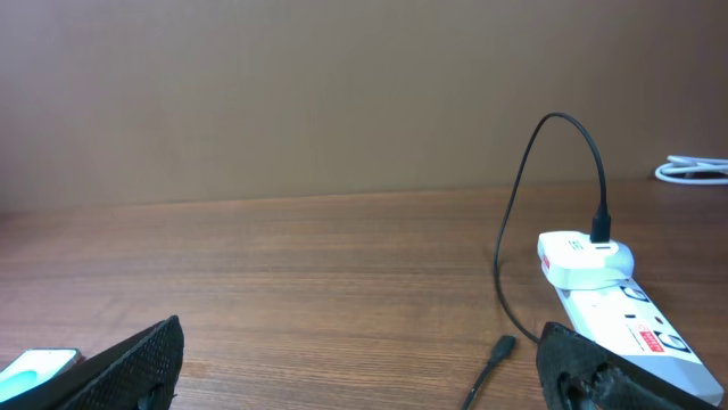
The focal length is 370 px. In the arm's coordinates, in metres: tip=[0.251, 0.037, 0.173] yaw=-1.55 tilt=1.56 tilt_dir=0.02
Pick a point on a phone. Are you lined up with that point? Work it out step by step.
Phone: at (39, 363)
Where the gripper would land, going straight down: below the image
Offset right in the image ≈ -0.341 m
Offset up in the image ≈ 0.185 m
Image right, in the arm's axes = (cos(yaw), sin(yaw)) = (cos(-1.55), sin(-1.55)) = (0.021, -1.000)
Image up, in the arm's axes = (-sin(yaw), cos(yaw)) = (1.000, 0.021)
Move = offset right × image right + offset up × image up = -0.341 × (0.021, -1.000) + 0.185 × (1.000, 0.021) = (0.178, 0.345) m
Goal = tip + move = (0.251, 0.037) + (0.178, 0.345) = (0.429, 0.382) m
Distance to move = √(0.178² + 0.345²) = 0.388 m
Lined up (within 0.02 m)? 0.388 ≥ 0.02, so no
